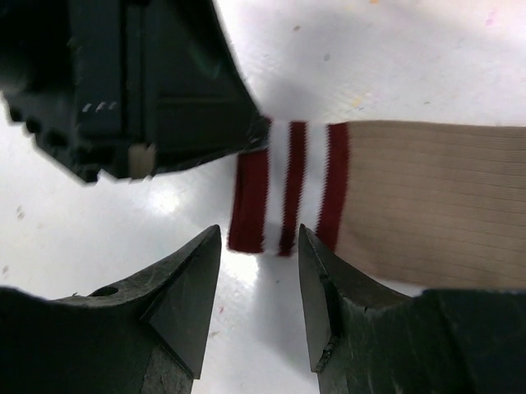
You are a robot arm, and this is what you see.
What is the depth gap between the gripper fingertips and the sock @ <419, 203>, along the approach direction only?
Approx. 2 cm.
How much reach is still needed along the approach axis to get level with the striped cuff @ <291, 184>?
Approx. 4 cm.
hand lined up w/ the sock @ <419, 203> to within 3.5 cm?
no
Checking alignment with the striped cuff @ <291, 184>: does the arm go left or right?
For the striped cuff @ <291, 184>, it's right.
